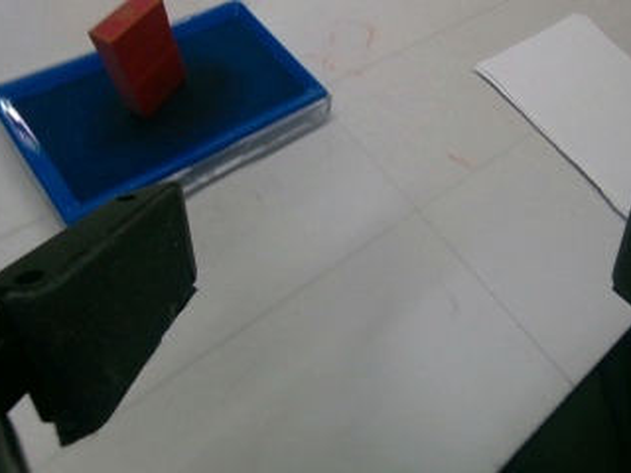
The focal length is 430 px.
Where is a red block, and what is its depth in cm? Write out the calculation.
Position in the image: (140, 54)
Edge pixels: (110, 72), (175, 40)
Apparent size = √((175 - 110)² + (72 - 40)²) = 72 px
True size ≈ 3.2 cm
Depth = focal length × true size / apparent size = 430 × 3.2 / 72 = 19.1 cm
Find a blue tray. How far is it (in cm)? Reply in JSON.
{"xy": [251, 119], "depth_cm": 20.7}
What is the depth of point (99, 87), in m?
0.205
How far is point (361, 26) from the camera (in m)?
0.270
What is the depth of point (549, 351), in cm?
19.4
